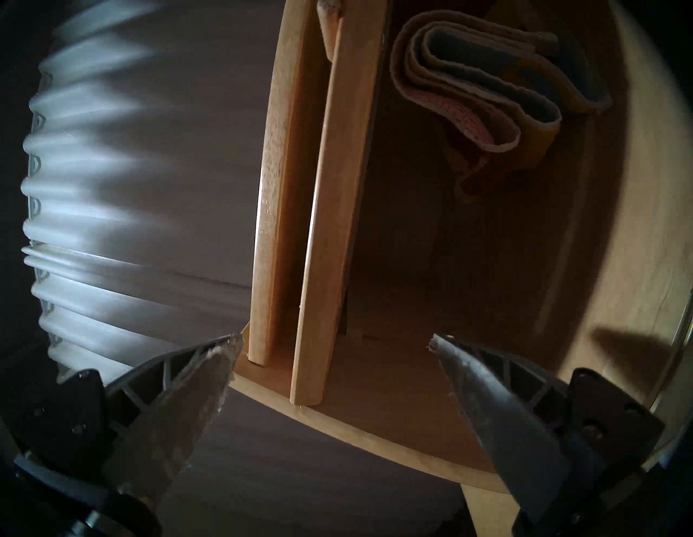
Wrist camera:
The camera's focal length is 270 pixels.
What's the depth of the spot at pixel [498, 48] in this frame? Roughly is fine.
0.16m

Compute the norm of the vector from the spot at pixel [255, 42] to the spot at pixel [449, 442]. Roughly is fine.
1.20m

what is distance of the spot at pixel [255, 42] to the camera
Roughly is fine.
0.82m

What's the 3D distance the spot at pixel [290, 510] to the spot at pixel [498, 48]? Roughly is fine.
2.30m

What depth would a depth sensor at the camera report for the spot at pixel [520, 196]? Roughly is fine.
0.23m

